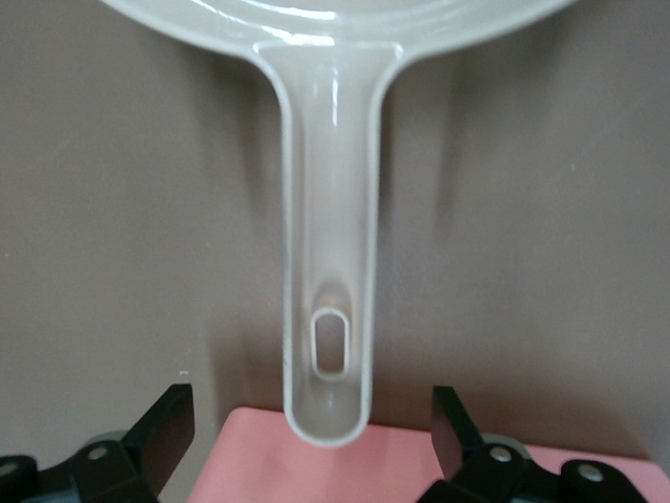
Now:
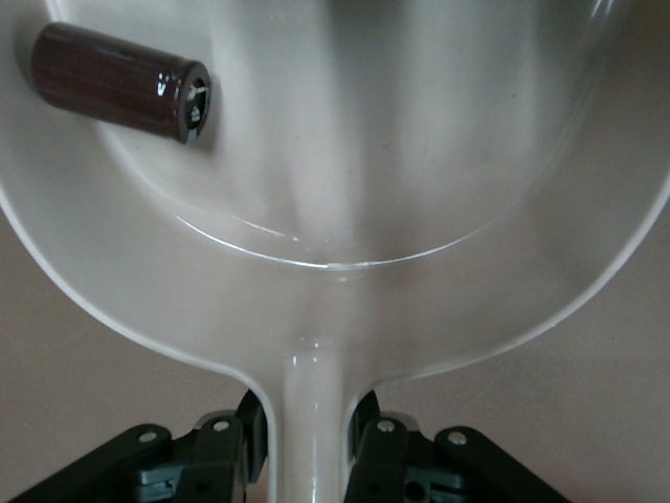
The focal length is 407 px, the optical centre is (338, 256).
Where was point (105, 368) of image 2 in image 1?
[87, 189]
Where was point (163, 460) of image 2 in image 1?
on the gripper
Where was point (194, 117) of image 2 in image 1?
out of view
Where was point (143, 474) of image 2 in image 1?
on the gripper
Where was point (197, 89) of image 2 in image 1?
out of view
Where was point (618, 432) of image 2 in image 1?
[625, 304]
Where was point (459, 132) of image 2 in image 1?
out of view
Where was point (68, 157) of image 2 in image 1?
out of view
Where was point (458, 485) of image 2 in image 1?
on the gripper
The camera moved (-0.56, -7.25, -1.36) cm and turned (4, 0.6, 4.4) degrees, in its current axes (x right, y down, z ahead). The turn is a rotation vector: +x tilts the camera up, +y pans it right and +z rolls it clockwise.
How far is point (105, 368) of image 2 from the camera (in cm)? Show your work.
Same point in image 1: (87, 189)
Lens distortion: small
With the camera's turn undone = (87, 189) rotated by (-4, -0.6, -4.4) degrees = (80, 237)
Parallax in y = 237 - 368 = -131 px
Pixels from centre = 237 - 256 = -19 px
Depth = (focal length · move down - pixels from centre · move ahead) / parallax = (407 · (-7.25) - (-19) · (-1.36)) / (-131) = (-2950.75 - 25.84) / (-131) = -2976.59 / (-131) = 22.7 cm
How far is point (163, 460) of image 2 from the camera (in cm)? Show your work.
Same point in image 1: it moves with the camera, so can't triangulate
Depth by eye ≈ 10.7 cm
